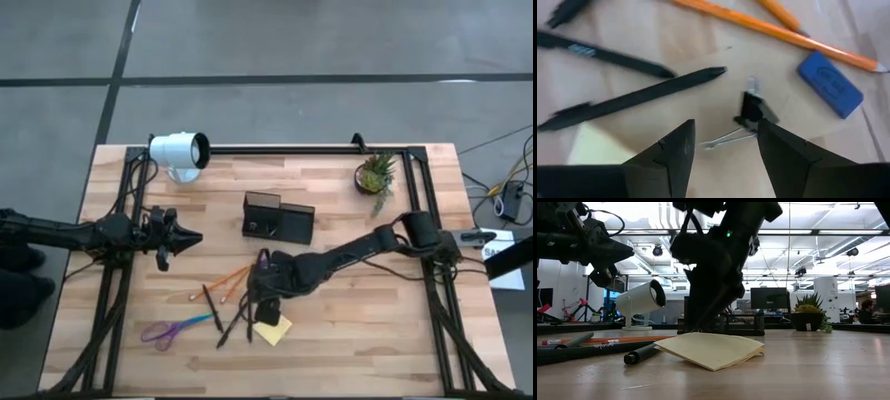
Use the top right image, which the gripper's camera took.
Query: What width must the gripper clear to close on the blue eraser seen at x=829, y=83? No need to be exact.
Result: The breadth of the blue eraser seen at x=829, y=83 is about 22 millimeters.
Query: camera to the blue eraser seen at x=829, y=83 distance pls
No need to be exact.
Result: The distance between the lens and the blue eraser seen at x=829, y=83 is 129 millimeters.
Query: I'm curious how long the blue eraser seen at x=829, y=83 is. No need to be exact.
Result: At full length, the blue eraser seen at x=829, y=83 measures close to 49 millimeters.
